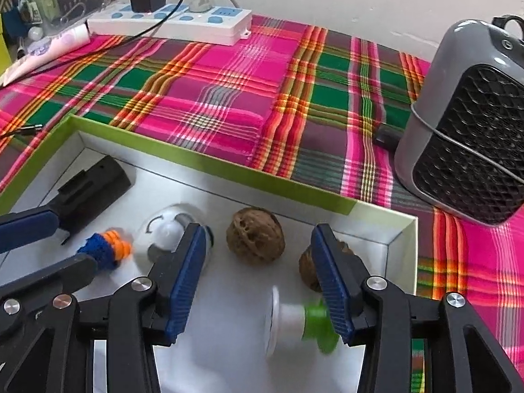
Measuring distance in pixels from the image's bottom edge, which of the walnut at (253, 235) or the grey heater is closer?
The walnut.
If the picture were flipped upside down, would the walnut be above the grey heater?
Yes.
If a tracker's offset is estimated x minus true x (rightward positive), and it put the estimate on the walnut when the truth was the grey heater, is the offset negative or positive?
Negative.
If this photo were rotated 180 degrees, which side of the grey heater would the walnut be on: left or right?
Right.
